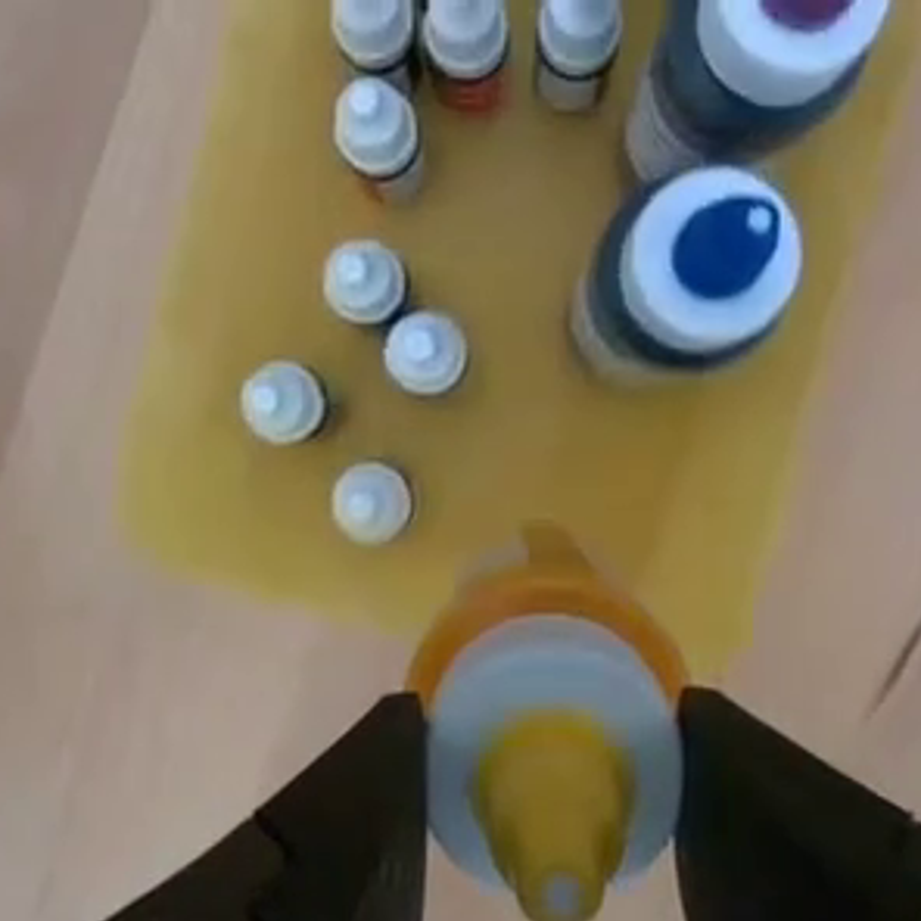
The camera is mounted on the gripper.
gripper opening for the yellow-capped food coloring bottle at (x=542, y=748) (cm): 3.5
farther item, the yellow tray at (x=222, y=406) vs the yellow-capped food coloring bottle at (x=542, y=748): yellow tray
dist the yellow tray at (x=222, y=406) to the yellow-capped food coloring bottle at (x=542, y=748) (cm): 19.1
